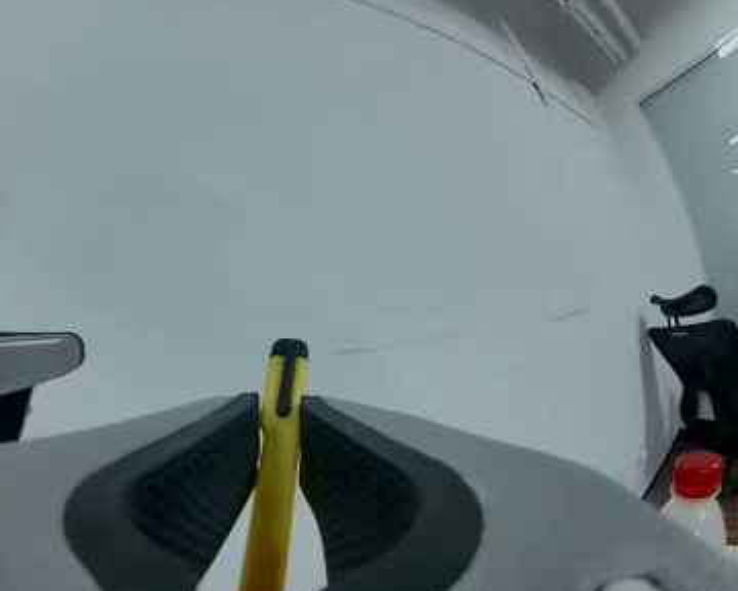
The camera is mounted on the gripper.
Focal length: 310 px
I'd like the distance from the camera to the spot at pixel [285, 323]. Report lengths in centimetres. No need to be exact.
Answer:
~49 cm
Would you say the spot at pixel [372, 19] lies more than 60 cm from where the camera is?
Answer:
yes
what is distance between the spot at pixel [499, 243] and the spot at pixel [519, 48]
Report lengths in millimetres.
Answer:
~1382 mm
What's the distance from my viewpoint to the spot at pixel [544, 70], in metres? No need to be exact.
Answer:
~1.53 m
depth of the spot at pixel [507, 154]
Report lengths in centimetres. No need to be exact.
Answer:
~97 cm
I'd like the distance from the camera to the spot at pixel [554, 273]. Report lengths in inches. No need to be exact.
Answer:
~38 in
